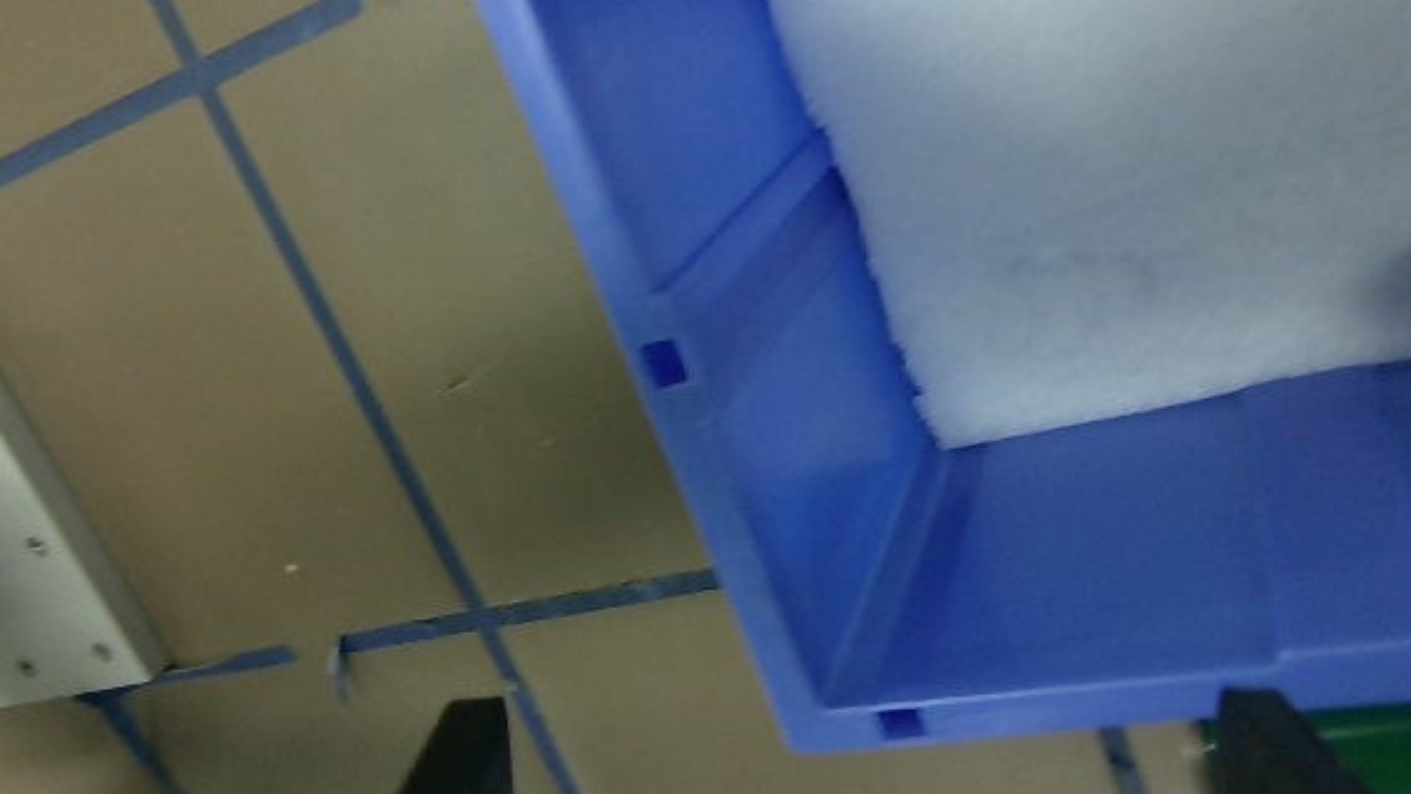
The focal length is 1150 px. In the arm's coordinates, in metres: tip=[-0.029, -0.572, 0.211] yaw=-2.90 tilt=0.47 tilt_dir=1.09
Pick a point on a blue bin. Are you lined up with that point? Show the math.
Blue bin: at (1335, 538)
Going straight down, the gripper lands at: (1015, 241)
Error right in the image ≈ 0.079 m
Error up in the image ≈ -0.031 m
Image right, in the arm's axes = (cos(yaw), sin(yaw)) = (cos(-2.90), sin(-2.90)) = (-0.971, -0.239)
Image up, in the arm's axes = (-sin(yaw), cos(yaw)) = (0.239, -0.971)
Move = error right × image right + error up × image up = 0.079 × (-0.971, -0.239) + (-0.031) × (0.239, -0.971) = (-0.084, 0.011) m
Goal = tip + move = (-0.029, -0.572) + (-0.084, 0.011) = (-0.113, -0.561) m
Length of the move = √((-0.084)² + 0.011²) = 0.085 m
Lined up (within 0.02 m)? 0.085 ≥ 0.02, so no
